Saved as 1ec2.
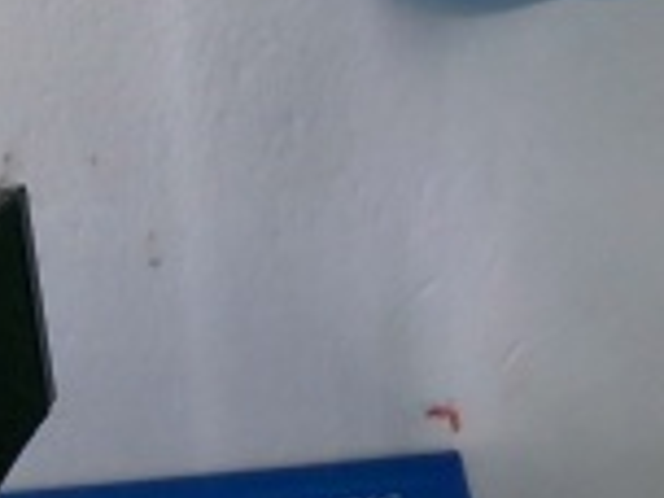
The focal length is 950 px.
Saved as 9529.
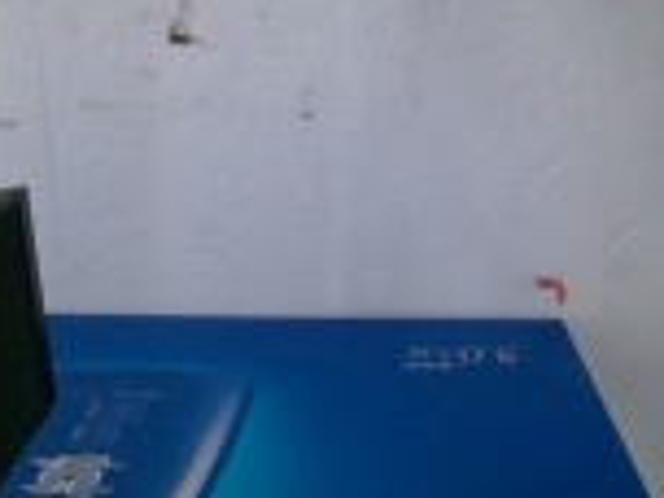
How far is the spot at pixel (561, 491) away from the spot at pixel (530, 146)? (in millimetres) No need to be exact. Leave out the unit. 114
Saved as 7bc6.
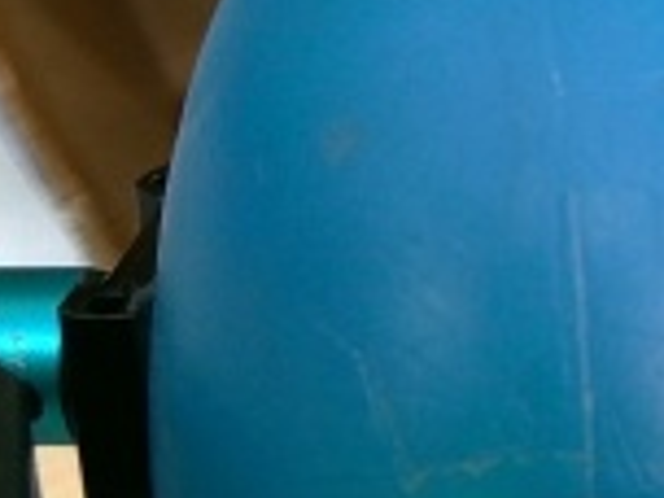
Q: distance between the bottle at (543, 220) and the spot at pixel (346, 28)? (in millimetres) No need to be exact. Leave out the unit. 23
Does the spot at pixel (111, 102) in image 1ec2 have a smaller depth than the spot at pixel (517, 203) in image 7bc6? no
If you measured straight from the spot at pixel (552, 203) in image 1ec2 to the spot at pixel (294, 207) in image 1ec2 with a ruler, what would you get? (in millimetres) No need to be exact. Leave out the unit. 71
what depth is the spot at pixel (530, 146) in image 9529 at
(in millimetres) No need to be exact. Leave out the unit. 279
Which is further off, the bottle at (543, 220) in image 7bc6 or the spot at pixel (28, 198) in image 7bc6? spot at pixel (28, 198) in image 7bc6
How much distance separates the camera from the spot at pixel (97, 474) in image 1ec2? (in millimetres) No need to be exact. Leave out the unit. 278
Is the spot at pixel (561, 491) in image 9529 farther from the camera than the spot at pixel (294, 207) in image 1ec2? no
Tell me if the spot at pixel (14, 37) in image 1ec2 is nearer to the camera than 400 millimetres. yes
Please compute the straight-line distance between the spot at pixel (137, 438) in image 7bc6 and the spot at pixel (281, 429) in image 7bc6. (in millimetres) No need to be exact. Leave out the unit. 24
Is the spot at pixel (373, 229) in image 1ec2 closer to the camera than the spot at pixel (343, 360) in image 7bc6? no
